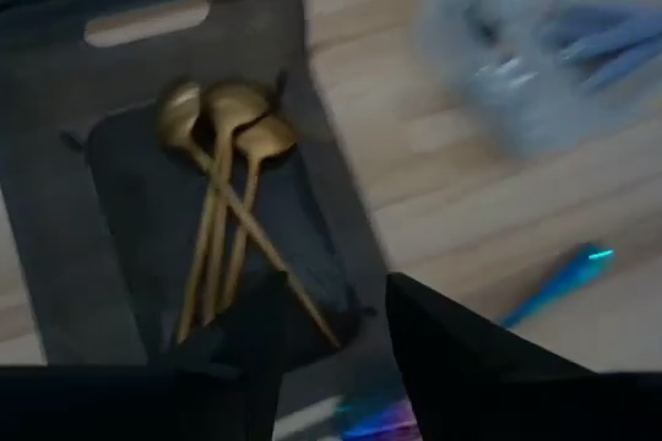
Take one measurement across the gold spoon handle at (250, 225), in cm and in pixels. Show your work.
Actual size ≈ 13.4 cm
Opposite edges: (194, 149), (338, 344)
Size in the image = √((338 − 194)² + (344 − 149)²) = 242 px
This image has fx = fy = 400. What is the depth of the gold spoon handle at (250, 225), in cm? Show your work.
Depth = focal length × actual size / size in the image = 400 × 13.4 / 242 = 22.1 cm
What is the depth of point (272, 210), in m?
0.230
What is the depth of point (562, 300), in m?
0.244
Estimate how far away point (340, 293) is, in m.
0.227
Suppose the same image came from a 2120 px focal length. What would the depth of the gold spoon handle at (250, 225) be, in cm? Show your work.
Depth = focal length × actual size / size in the image = 2120 × 13.4 / 242 = 117.4 cm
